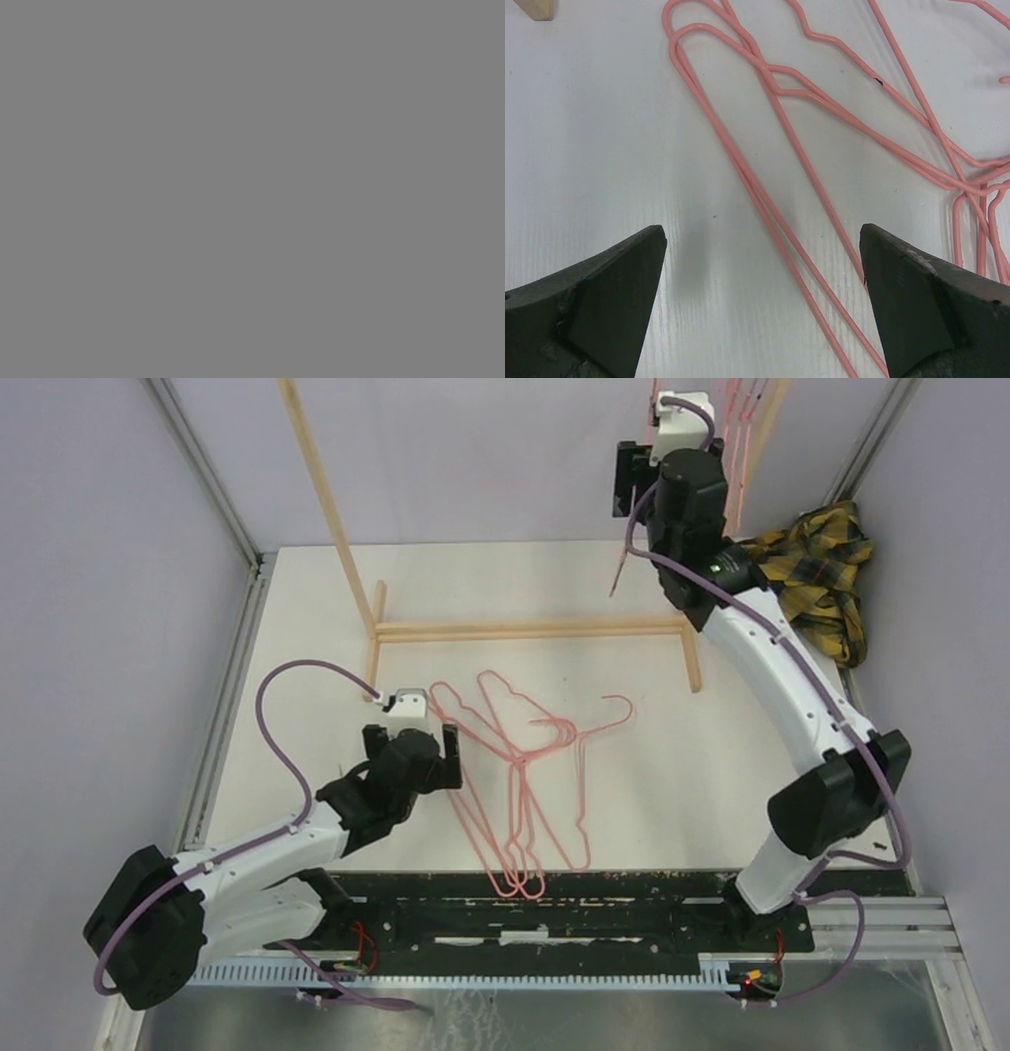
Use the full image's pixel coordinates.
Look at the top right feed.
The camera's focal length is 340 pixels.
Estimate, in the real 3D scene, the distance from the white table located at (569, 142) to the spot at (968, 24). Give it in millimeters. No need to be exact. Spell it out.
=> Two hundred eighty-one millimetres
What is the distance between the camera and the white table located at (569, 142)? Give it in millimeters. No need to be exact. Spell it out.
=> Two hundred twelve millimetres
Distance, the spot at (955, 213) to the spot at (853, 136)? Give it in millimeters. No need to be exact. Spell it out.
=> Eighty-five millimetres
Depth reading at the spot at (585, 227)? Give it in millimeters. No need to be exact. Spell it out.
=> Two hundred seven millimetres
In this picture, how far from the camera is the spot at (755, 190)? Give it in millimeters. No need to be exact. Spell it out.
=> Two hundred fifteen millimetres
